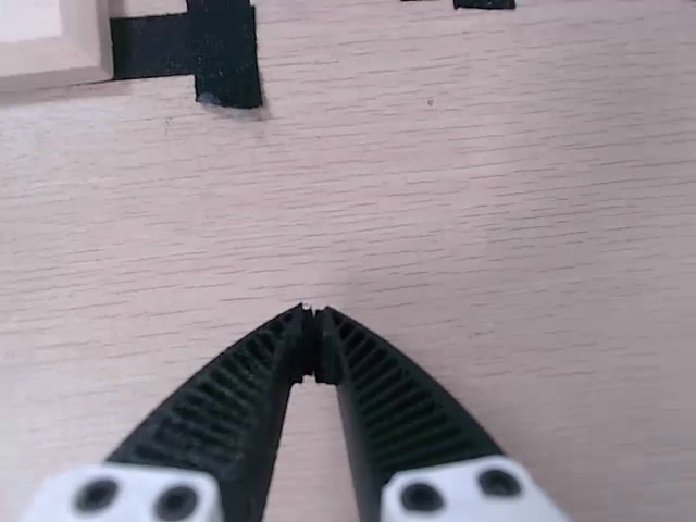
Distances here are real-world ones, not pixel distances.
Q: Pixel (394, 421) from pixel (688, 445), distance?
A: Approximately 0.102 metres.
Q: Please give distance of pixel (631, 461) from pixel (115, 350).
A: About 0.148 metres.
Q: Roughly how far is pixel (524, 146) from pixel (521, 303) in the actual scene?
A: ~0.045 metres
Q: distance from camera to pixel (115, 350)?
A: 0.139 metres, roughly.
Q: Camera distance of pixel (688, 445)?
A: Pixel (688, 445) sits about 0.138 metres away.
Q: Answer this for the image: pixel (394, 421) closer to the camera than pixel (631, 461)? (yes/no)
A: yes
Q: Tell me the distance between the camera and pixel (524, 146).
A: I'd estimate 0.142 metres.
